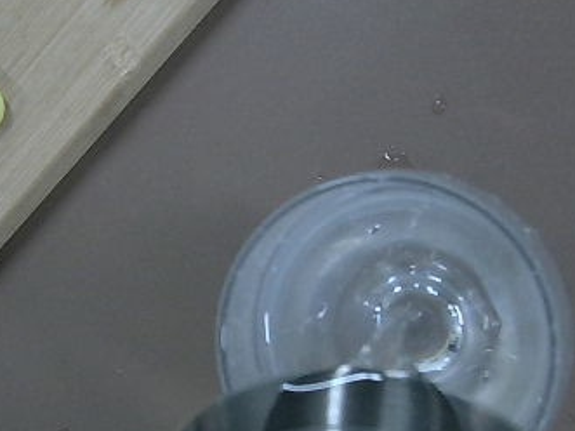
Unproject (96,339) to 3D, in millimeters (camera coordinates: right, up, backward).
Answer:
(-88, -57, -370)

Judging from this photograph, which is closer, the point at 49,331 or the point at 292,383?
the point at 292,383

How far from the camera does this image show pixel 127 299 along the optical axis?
0.368 meters

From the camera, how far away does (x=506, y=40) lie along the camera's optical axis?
1.118 ft

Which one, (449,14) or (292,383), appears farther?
(449,14)

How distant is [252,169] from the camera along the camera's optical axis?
36.0cm

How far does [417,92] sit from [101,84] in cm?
14.0

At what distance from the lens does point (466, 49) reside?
34.4cm

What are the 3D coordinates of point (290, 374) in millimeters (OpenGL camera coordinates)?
(1, -39, -199)

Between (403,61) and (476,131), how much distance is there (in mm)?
43

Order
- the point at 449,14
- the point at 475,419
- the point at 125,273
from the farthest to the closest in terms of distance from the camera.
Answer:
the point at 125,273
the point at 449,14
the point at 475,419

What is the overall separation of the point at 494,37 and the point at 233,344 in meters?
0.208

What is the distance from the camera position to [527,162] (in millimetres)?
334

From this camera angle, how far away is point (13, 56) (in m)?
0.373

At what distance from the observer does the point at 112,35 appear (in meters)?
0.363

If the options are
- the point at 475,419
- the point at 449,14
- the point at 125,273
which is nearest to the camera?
the point at 475,419

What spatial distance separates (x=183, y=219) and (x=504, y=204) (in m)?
0.140

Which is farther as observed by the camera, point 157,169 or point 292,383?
point 157,169

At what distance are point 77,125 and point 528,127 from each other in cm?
19.6

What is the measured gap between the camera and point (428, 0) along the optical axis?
0.350 meters

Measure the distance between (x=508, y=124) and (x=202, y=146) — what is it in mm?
133

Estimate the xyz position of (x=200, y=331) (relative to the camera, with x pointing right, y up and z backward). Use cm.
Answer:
(-3.9, -5.2, -35.9)

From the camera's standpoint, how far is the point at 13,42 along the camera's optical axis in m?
0.374
